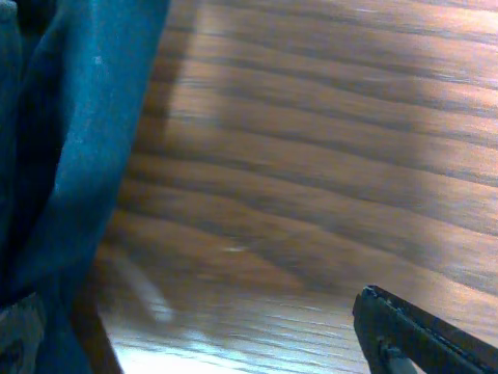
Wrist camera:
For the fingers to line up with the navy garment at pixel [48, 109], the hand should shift 1.9 inches left.
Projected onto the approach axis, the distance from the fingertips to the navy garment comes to 1.5 inches.
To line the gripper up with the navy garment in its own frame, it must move 1.8 inches up.
